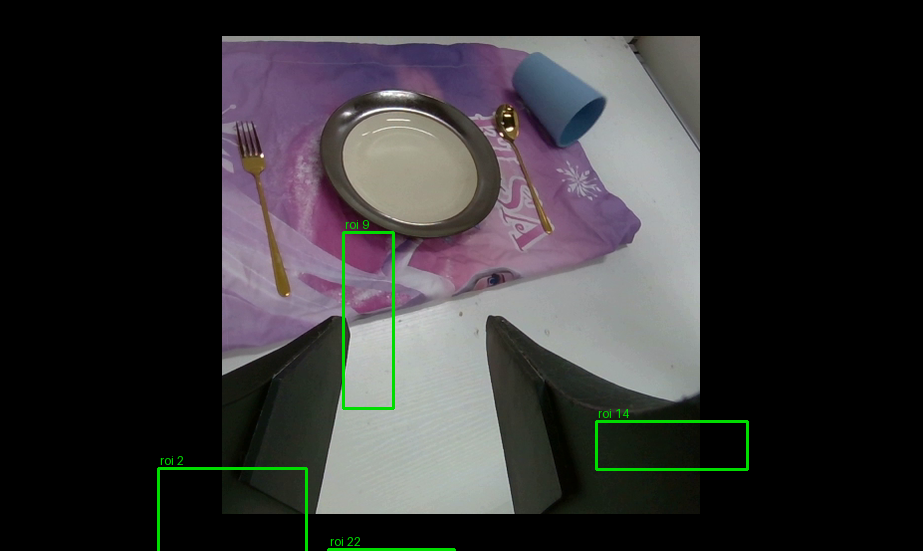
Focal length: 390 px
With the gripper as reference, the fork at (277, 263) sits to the left.
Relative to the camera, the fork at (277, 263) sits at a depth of 39.4cm.
